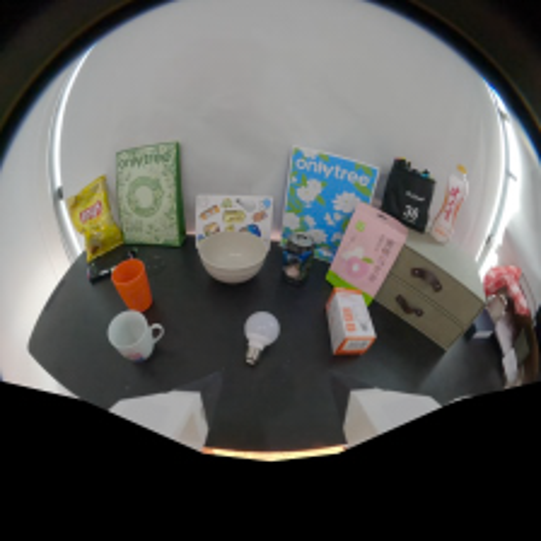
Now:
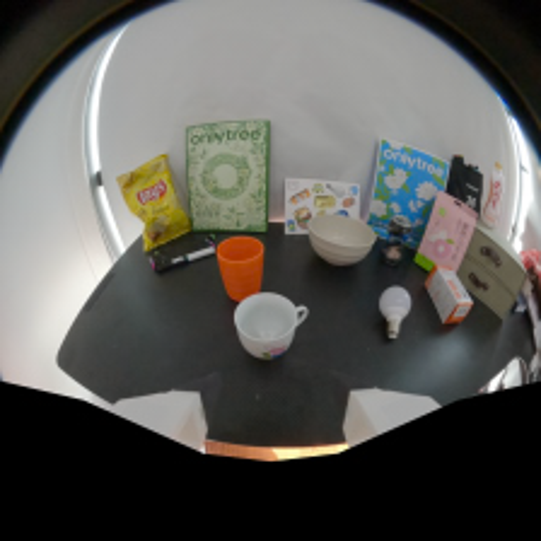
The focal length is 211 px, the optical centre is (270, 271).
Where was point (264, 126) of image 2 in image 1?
[174, 148]
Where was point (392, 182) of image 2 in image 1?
[305, 194]
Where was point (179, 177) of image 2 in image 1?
[114, 196]
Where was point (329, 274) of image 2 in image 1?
[218, 291]
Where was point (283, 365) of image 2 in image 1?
[149, 369]
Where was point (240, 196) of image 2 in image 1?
[156, 214]
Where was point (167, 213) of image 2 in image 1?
[102, 230]
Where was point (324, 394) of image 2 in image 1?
hidden
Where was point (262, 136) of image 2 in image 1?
[171, 158]
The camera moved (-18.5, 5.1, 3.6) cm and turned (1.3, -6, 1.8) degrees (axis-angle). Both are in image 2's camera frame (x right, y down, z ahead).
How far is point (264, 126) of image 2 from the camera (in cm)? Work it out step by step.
Match in image 1: (174, 148)
Lens distortion: too large to triangulate
Depth ~ 40.2 cm
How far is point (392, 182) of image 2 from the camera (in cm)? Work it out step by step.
Match in image 1: (305, 194)
Lens distortion: too large to triangulate
Depth ~ 44.4 cm
